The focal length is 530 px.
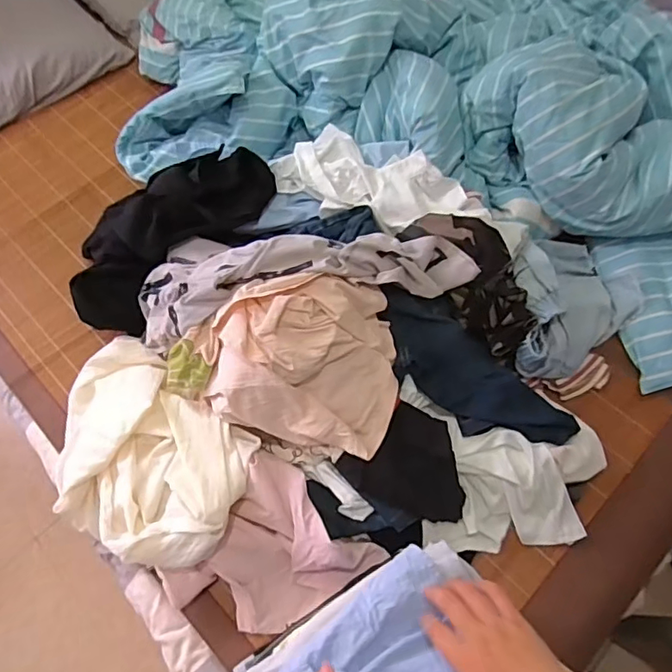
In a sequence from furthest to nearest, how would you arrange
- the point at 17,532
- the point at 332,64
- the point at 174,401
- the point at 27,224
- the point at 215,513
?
the point at 17,532 > the point at 27,224 > the point at 332,64 > the point at 174,401 > the point at 215,513

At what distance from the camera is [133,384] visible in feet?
2.707

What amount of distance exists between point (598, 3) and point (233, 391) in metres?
1.073

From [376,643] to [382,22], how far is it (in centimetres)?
93.3

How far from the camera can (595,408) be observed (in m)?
0.861

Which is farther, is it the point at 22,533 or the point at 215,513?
the point at 22,533

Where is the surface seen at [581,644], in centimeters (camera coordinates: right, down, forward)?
(41.0, 51.7, 89.0)

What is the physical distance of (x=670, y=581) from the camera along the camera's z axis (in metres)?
1.109

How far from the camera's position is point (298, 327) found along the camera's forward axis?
694 millimetres

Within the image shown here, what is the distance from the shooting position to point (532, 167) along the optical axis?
893mm

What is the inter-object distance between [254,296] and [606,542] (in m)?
0.699

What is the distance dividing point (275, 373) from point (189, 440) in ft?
0.537

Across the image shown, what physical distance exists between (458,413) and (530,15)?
0.873 metres

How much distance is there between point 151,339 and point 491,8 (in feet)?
3.212

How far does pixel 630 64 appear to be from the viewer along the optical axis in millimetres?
980

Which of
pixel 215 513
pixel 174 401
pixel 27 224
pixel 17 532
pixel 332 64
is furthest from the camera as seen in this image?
pixel 17 532

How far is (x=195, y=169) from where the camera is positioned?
3.004 ft

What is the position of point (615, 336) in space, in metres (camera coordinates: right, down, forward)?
(0.476, 0.001, 0.905)

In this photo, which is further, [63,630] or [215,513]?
[63,630]

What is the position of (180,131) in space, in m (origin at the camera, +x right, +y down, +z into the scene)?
(-0.311, -0.409, 1.063)

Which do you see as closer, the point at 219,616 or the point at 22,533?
the point at 219,616

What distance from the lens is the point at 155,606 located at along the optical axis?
2.413ft

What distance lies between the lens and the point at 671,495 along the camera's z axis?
0.853 metres
